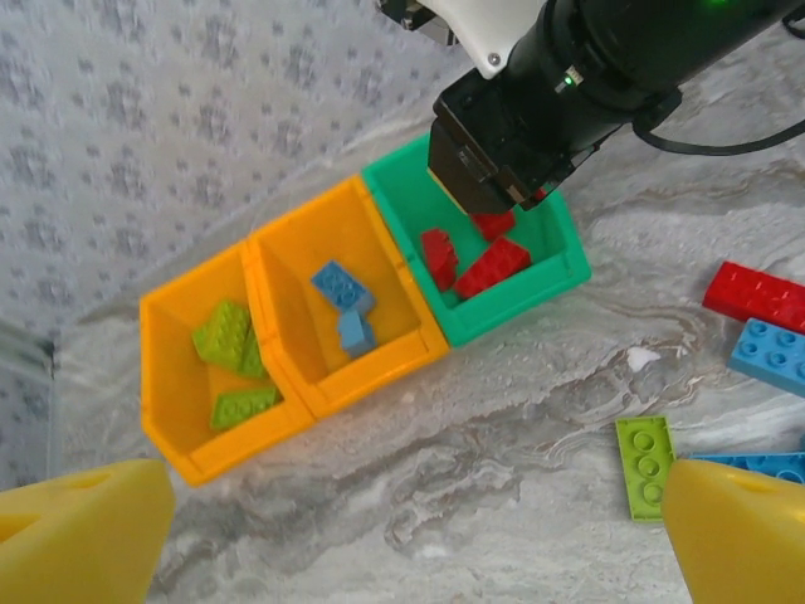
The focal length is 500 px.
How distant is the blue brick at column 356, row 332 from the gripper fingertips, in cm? Close to 32.4cm.
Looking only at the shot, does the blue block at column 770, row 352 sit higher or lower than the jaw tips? In the shot, the blue block at column 770, row 352 appears higher than the jaw tips.
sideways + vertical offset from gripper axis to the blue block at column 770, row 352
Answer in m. You'd move 0.224m right and 0.089m down.
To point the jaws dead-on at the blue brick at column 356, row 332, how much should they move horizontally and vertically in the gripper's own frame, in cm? Move the gripper 4.8cm left and 12.9cm down.
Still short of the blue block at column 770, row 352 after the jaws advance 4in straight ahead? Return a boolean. true
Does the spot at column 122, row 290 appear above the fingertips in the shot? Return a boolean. True.
